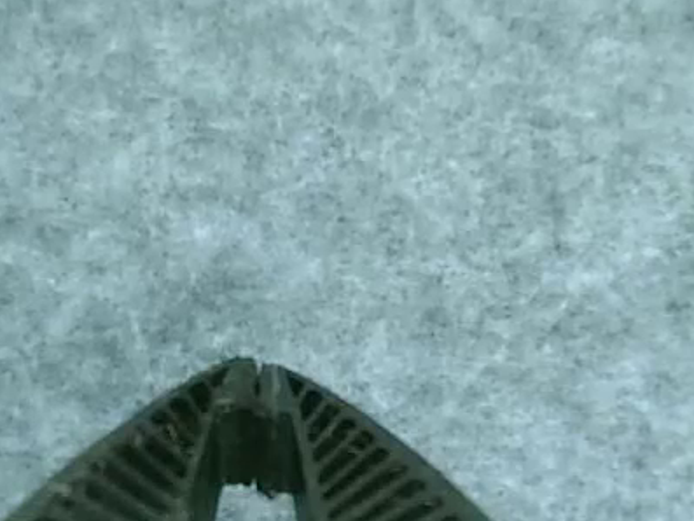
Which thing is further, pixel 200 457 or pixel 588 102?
pixel 588 102

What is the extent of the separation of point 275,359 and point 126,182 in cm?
4.1

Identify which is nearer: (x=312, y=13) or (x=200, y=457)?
(x=200, y=457)

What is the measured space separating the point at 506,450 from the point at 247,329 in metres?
0.049

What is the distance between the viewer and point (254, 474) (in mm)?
116

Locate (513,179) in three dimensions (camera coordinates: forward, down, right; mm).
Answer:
(144, -15, 30)

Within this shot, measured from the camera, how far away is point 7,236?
138 mm

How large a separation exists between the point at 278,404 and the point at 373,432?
0.57 inches

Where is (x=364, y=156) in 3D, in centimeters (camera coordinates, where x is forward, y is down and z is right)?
(14.3, -1.9, 0.3)

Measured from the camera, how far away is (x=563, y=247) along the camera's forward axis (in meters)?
0.143

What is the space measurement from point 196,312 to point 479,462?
0.181ft

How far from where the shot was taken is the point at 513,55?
14.6 centimetres

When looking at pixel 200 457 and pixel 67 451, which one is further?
pixel 67 451

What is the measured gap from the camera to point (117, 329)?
0.137 m

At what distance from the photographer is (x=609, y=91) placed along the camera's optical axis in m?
0.146

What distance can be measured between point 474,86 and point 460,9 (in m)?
0.015

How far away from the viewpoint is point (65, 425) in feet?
0.440

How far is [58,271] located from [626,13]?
11.4cm

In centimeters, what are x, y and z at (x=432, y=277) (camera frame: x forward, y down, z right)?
(14.1, 0.3, 1.5)

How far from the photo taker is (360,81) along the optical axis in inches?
5.68

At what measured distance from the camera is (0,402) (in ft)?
0.440
